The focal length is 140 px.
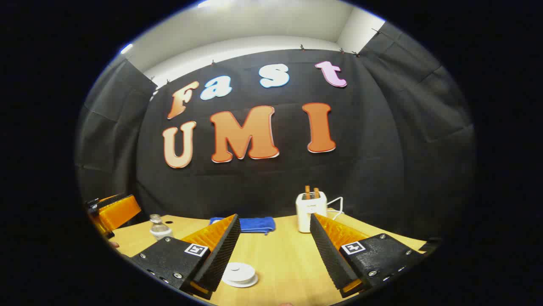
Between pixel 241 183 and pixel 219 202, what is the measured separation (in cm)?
19.0

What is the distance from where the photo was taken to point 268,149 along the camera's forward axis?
709mm

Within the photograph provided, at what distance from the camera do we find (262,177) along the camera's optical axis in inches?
27.70

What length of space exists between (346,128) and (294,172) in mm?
426

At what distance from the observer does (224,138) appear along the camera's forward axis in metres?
0.719

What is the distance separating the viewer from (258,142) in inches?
28.06

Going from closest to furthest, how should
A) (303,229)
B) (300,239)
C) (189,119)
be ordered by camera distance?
1. (300,239)
2. (303,229)
3. (189,119)

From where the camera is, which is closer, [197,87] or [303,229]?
[303,229]

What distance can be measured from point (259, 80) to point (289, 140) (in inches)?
19.13

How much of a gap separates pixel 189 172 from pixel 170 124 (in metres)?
0.418

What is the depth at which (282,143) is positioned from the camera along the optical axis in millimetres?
710

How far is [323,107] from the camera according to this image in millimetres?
713

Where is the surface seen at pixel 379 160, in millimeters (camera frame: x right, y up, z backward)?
(583, -25, -575)

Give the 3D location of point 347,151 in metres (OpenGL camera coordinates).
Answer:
(0.432, 0.031, -0.694)

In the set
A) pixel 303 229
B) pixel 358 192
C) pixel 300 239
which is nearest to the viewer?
pixel 300 239

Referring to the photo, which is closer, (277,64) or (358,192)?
(358,192)

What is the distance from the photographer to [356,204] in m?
0.664

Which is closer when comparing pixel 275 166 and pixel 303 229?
pixel 303 229

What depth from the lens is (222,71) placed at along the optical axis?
0.759 metres

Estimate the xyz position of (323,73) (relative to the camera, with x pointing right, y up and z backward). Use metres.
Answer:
(0.358, 0.664, -0.739)

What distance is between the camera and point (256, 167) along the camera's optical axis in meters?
0.707

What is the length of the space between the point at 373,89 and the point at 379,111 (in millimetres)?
235

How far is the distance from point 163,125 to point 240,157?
66.7cm
